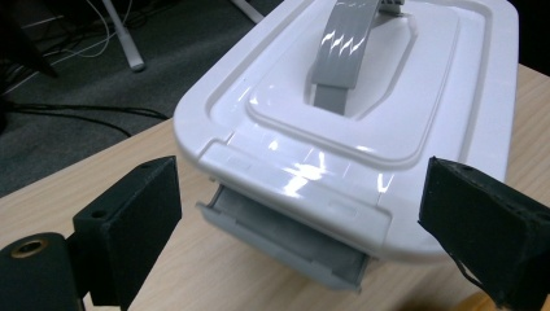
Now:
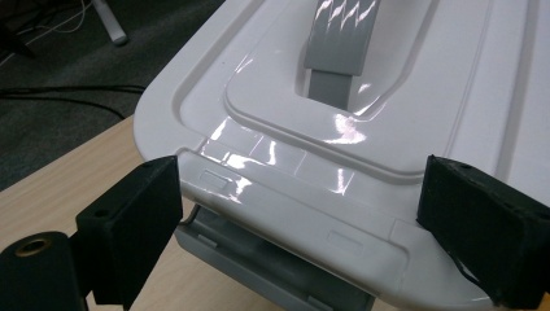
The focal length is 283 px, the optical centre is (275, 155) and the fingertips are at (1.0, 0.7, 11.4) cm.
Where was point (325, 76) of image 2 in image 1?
[327, 89]
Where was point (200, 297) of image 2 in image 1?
[203, 289]
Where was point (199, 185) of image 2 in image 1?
[226, 168]
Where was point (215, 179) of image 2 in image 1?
[240, 163]
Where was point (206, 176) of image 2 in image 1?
[233, 161]
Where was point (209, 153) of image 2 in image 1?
[235, 144]
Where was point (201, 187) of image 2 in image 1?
[228, 169]
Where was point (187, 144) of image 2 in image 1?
[218, 136]
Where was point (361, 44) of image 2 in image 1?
[354, 66]
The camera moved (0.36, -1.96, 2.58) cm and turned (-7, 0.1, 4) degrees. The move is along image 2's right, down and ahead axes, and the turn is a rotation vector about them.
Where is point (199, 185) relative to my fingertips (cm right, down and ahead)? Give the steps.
Match in image 1: (226, 168)
Lens distortion: small
Corrected for the turn = (226, 168) rotated by (7, -0.1, -4) degrees = (225, 137)
Shift in y = 137 - 185 = -48 px
Pixels from centre = 137 - 155 = -18 px
Depth = (focal length * move down - pixels from centre * move ahead) / shift = (283 * (-1.96) - (-18) * 2.58) / (-48) = (-554.68 - (-46.44)) / (-48) = -508.24 / (-48) = 10.6 cm
Right of the camera = (x - centre x) * depth / focal length = (199 - 275) * 10.6 / 283 = -2.8 cm
Down from the camera = (y - centre y) * depth / focal length = (185 - 155) * 10.6 / 283 = 1.1 cm
From the fingertips = (right, down, depth) - fingertips = (-2.8, 1.1, 10.6) - (1.0, 0.7, 11.4) = (-3.8, 0.4, -0.8) cm
Between the fingers? maybe
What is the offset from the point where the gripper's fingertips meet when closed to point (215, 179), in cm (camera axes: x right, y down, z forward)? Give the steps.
Match in image 1: (240, 163)
Lens distortion: small
Corrected for the turn = (240, 163) rotated by (7, -0.1, -4) degrees = (239, 131)
Shift in y = 131 - 179 = -48 px
Pixels from centre = 131 - 155 = -24 px
Depth = (focal length * move down - pixels from centre * move ahead) / shift = (283 * (-1.96) - (-24) * 2.58) / (-48) = (-554.68 - (-61.92)) / (-48) = -492.76 / (-48) = 10.3 cm
Right of the camera = (x - centre x) * depth / focal length = (215 - 275) * 10.3 / 283 = -2.2 cm
Down from the camera = (y - centre y) * depth / focal length = (179 - 155) * 10.3 / 283 = 0.9 cm
From the fingertips = (right, down, depth) - fingertips = (-2.2, 0.9, 10.3) - (1.0, 0.7, 11.4) = (-3.2, 0.2, -1.1) cm
Between the fingers? maybe
